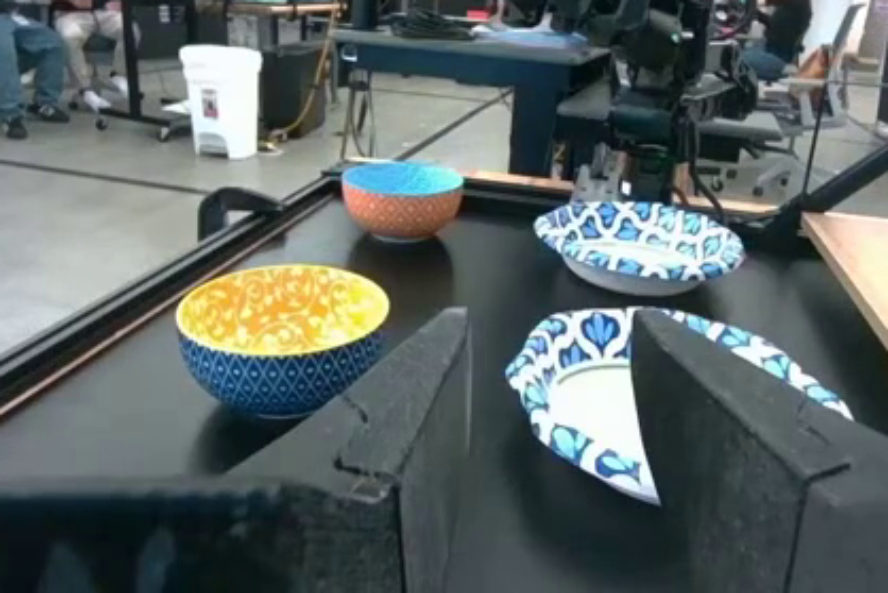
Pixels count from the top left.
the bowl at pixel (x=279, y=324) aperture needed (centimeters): 10.2
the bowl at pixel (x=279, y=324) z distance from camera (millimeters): 451
